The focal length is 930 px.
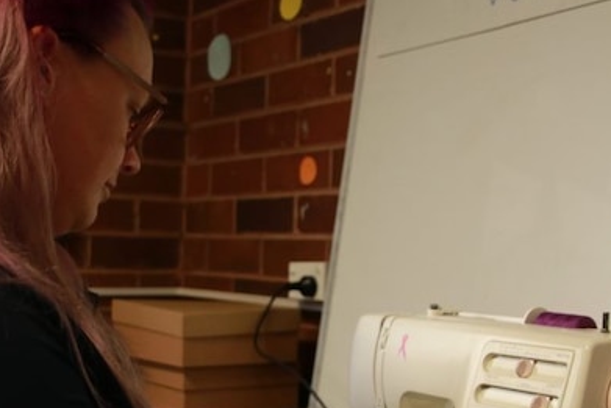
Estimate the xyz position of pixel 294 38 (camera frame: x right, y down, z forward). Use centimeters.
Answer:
(-3, -40, 227)

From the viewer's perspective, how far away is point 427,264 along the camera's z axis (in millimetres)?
1751

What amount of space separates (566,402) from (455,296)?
0.73m

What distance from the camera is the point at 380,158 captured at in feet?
6.28

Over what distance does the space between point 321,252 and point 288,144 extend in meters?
0.30

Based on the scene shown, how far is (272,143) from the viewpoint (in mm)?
2324

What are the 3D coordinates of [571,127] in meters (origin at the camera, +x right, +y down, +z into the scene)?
(0.43, -0.12, 1.53)

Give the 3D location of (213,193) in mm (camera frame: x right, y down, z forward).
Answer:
(-256, -29, 2570)

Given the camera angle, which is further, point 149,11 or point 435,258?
point 435,258

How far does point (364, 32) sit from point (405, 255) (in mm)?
511

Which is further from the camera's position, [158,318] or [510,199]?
[158,318]

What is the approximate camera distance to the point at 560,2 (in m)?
1.57

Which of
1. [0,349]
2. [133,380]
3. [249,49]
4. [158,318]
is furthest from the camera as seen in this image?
[249,49]

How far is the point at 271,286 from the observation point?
2.29 metres

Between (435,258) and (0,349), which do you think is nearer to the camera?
(0,349)

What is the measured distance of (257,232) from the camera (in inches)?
93.0

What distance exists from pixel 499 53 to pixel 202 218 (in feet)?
3.87

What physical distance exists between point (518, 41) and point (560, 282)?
0.43 meters

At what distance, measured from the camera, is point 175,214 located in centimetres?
270

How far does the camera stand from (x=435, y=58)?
5.93ft

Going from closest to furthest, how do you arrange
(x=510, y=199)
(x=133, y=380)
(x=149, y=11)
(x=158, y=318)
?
1. (x=133, y=380)
2. (x=149, y=11)
3. (x=510, y=199)
4. (x=158, y=318)

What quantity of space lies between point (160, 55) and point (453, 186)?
124cm

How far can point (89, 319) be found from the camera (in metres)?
0.87
